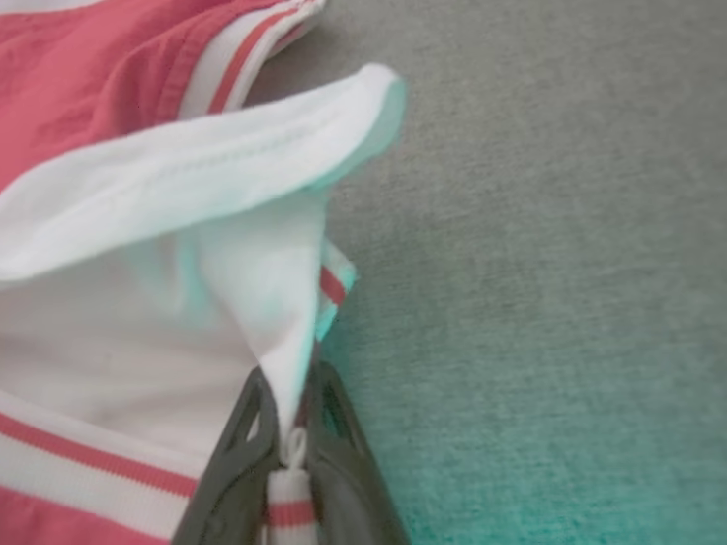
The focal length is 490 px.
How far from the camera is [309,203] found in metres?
0.10

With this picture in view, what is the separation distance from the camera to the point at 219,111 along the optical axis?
138 millimetres

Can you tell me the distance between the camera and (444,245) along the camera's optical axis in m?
0.11

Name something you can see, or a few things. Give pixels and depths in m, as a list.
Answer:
- collar [168,339]: 0.099 m

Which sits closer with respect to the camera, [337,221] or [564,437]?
[564,437]

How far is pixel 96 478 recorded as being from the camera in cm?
8.7

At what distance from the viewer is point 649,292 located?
0.335 ft

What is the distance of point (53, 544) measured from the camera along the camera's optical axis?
0.08 meters

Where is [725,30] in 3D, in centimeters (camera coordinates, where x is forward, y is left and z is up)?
(14.6, -9.3, 6.2)

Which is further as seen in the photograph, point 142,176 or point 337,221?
point 337,221

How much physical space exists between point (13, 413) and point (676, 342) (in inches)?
5.27

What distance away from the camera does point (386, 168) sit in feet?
0.43

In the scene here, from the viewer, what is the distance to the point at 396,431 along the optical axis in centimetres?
9.2

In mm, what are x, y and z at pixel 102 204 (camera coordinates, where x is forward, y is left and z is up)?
(96, 54, 14)

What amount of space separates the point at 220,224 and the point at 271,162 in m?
0.02

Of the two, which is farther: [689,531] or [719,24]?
[719,24]

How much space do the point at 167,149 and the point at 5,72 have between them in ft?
0.46

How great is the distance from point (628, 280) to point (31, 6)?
0.24m
